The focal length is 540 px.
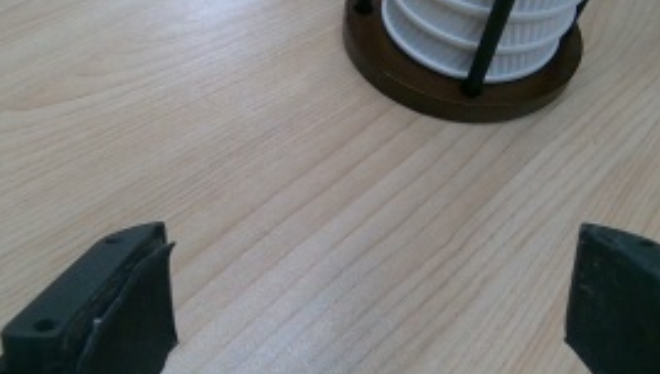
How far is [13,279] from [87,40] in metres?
0.117

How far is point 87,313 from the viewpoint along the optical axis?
6.8cm

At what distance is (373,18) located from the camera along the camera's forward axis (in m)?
0.242

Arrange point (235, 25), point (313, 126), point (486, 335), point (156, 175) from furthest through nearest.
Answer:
point (235, 25) → point (313, 126) → point (156, 175) → point (486, 335)

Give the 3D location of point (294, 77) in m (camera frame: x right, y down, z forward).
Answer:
(-0.016, -0.047, 0.234)

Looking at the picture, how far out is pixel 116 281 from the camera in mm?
77

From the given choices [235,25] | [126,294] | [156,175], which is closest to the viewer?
[126,294]

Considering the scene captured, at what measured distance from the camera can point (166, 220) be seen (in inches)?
7.36

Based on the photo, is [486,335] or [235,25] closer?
[486,335]

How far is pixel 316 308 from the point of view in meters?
0.172

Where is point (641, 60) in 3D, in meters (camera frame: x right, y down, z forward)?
(0.146, -0.059, 0.259)

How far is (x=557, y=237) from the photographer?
19.6cm

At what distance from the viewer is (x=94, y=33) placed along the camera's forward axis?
24.0 cm

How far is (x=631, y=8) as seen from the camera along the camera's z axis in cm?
28.3

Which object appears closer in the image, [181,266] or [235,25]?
[181,266]

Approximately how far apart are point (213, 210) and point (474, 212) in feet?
0.314

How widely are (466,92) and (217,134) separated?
3.97 inches

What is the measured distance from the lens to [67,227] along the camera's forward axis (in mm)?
182

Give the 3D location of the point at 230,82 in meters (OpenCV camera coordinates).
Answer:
(-0.043, -0.044, 0.229)

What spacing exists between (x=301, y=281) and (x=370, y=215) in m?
0.037

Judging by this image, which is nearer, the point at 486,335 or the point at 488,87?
the point at 486,335

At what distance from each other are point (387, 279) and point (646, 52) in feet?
0.597

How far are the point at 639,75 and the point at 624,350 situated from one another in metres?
0.211
